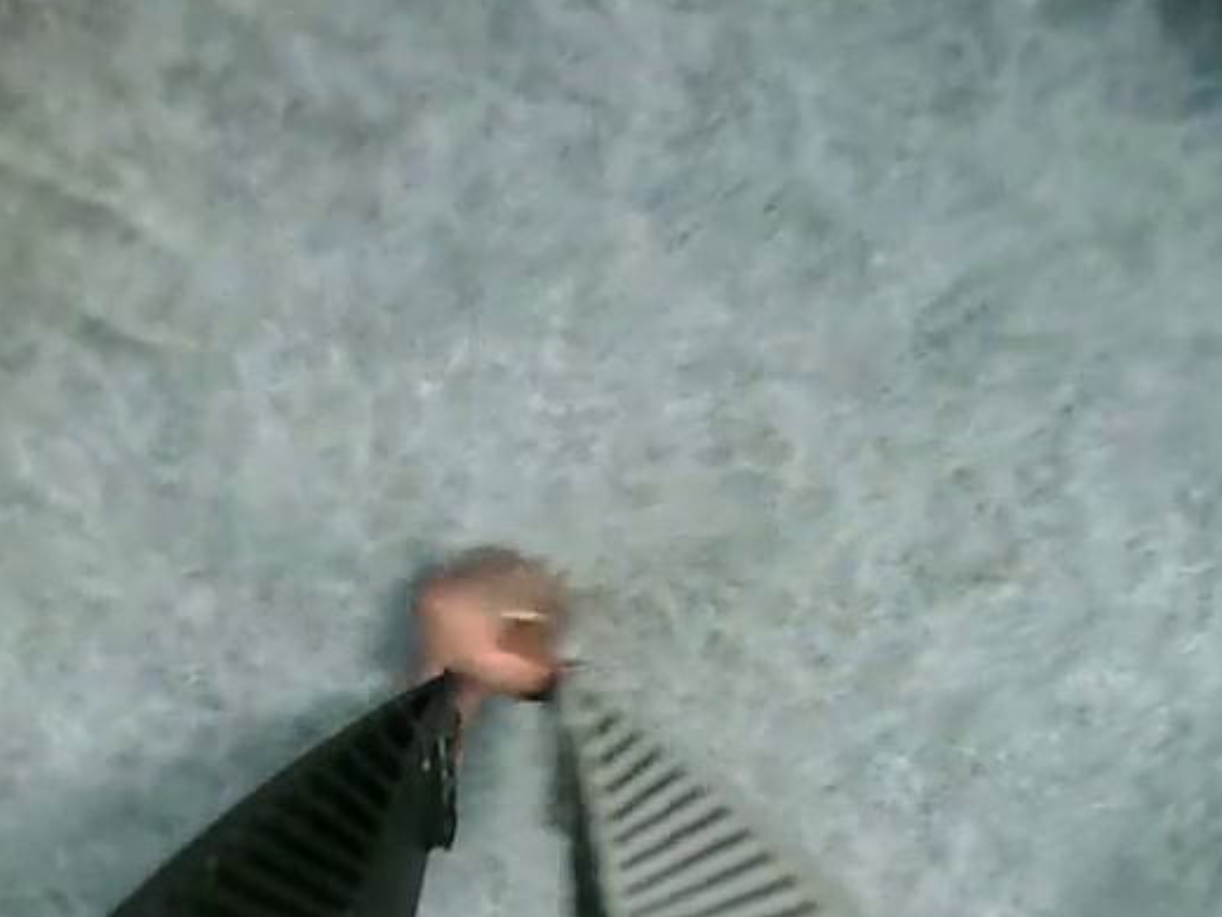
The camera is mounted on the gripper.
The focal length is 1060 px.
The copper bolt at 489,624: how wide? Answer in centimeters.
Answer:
1.9 centimeters
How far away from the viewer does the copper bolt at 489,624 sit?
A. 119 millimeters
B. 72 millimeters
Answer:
A.
